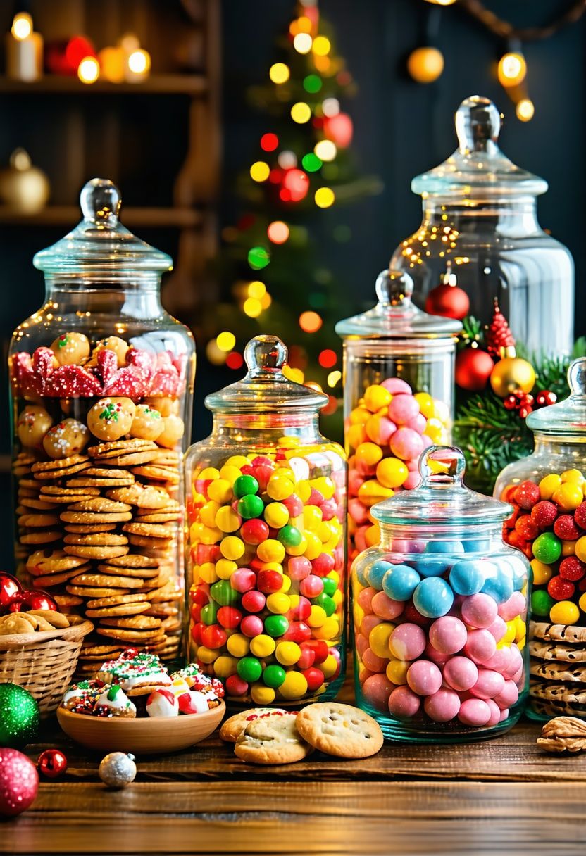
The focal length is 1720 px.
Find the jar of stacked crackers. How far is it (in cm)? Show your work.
Location: (102, 436)
Opposite edges: (95, 179), (112, 655)
Apparent size = sqrt((112 - 95)^2 + (655 - 179)^2) = 476 px
Real size ≈ 38.2 cm
Distance = focal length * real size / apparent size = 1720 * 38.2 / 476 = 138.0 cm
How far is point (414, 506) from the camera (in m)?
1.282
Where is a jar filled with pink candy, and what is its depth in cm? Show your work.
Location: (392, 399)
Opposite edges: (369, 545), (410, 278)
Apparent size = sqrt((410 - 369)^2 + (545 - 278)^2) = 270 px
Real size ≈ 23.0 cm
Distance = focal length * real size / apparent size = 1720 * 23.0 / 270 = 146.5 cm
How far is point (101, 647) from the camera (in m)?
1.370
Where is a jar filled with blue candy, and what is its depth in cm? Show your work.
Location: (441, 613)
Opposite edges: (439, 446), (444, 741)
Apparent size = sqrt((444 - 439)^2 + (741 - 446)^2) = 295 px
Real size ≈ 21.7 cm
Distance = focal length * real size / apparent size = 1720 * 21.7 / 295 = 126.5 cm
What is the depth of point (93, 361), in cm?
138.1
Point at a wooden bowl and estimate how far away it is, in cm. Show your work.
Location: (141, 730)
Opposite edges: (65, 732), (217, 725)
Apparent size = sqrt((217 - 65)^2 + (732 - 725)^2) = 152 px
Real size ≈ 10.9 cm
Distance = focal length * real size / apparent size = 1720 * 10.9 / 152 = 123.3 cm
